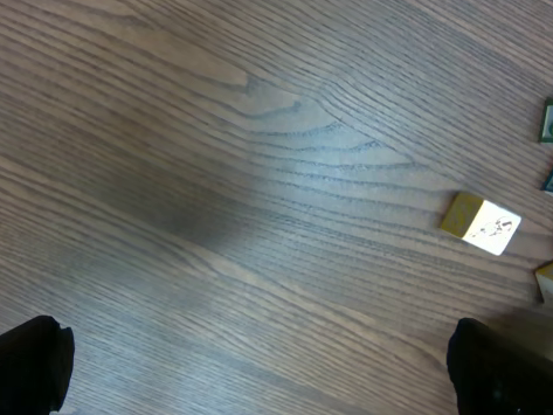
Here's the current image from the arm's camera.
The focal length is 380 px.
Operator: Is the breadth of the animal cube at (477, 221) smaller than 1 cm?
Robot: no
